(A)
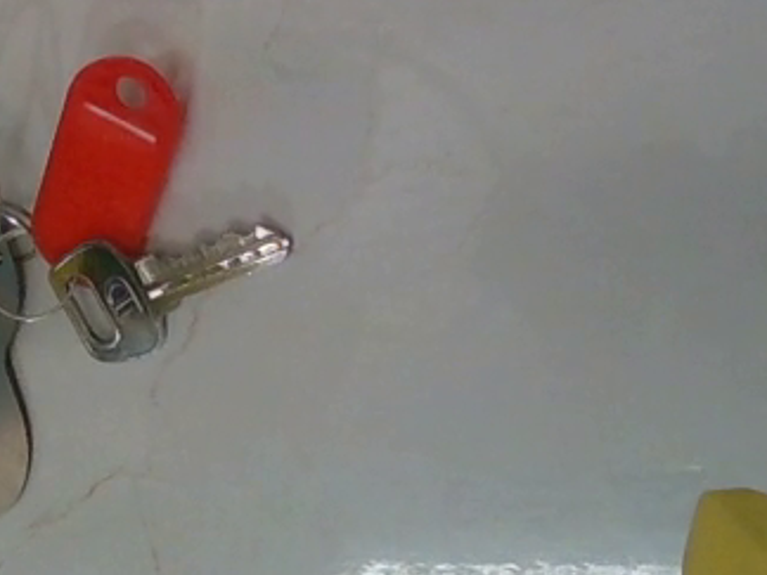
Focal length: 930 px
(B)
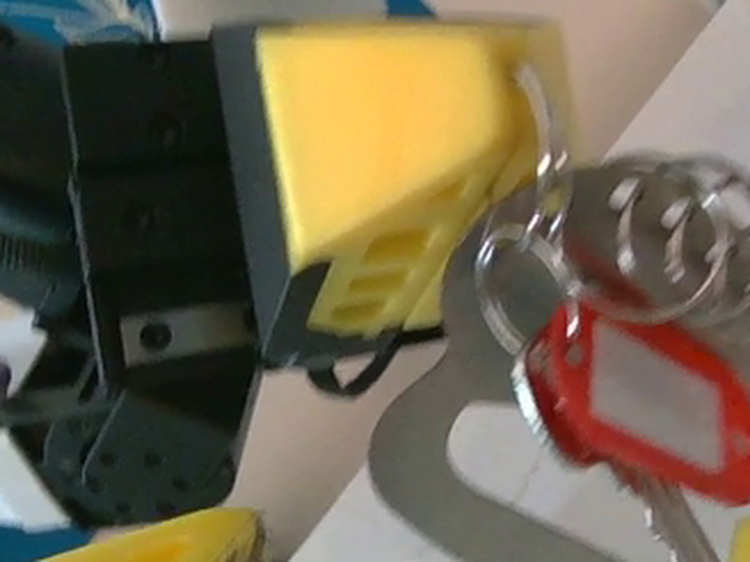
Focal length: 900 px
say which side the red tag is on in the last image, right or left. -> right
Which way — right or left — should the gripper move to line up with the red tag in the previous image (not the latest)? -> left
